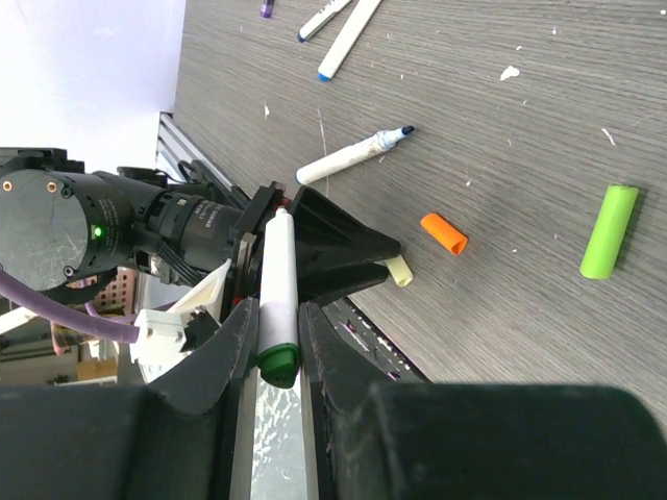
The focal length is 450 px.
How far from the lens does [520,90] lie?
0.822ft

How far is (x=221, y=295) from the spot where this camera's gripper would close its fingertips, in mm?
91

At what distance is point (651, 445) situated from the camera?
33mm

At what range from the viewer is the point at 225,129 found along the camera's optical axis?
0.563m

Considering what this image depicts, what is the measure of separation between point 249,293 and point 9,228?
0.117 meters

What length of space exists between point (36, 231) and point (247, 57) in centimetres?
38.0

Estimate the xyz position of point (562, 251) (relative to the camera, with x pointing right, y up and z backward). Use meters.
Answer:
(0.113, -0.001, -0.237)

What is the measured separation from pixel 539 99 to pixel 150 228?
0.223 meters

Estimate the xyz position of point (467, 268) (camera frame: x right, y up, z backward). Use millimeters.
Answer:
(80, -11, -282)

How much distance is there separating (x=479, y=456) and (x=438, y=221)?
0.875 ft

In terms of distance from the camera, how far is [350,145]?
365 millimetres

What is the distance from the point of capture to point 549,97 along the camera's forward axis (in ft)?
0.781

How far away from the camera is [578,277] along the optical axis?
0.231 metres

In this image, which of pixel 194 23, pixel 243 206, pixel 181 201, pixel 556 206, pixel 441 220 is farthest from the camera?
pixel 194 23

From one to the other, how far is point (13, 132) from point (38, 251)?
0.627 m

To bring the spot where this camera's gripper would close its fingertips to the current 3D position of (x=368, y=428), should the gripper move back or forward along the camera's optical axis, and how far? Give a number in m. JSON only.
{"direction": "back", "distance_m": 0.107}

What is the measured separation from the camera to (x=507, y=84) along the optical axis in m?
0.256

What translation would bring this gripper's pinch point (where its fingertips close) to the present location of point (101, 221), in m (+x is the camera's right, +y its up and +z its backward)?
(-0.092, 0.034, -0.056)

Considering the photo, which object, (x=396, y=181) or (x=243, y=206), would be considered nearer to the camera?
(x=396, y=181)

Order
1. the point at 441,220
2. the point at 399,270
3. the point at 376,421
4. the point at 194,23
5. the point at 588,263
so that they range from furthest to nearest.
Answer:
the point at 194,23 > the point at 399,270 > the point at 441,220 > the point at 588,263 > the point at 376,421

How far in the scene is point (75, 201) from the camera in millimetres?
187

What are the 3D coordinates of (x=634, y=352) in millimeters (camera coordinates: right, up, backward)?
(133, -46, -213)

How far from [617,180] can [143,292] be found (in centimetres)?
91.2

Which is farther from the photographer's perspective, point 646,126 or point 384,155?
point 384,155

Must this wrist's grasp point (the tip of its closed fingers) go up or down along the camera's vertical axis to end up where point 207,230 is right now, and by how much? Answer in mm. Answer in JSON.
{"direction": "up", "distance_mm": 31}

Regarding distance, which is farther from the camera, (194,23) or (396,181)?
(194,23)

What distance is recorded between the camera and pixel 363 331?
0.363 m
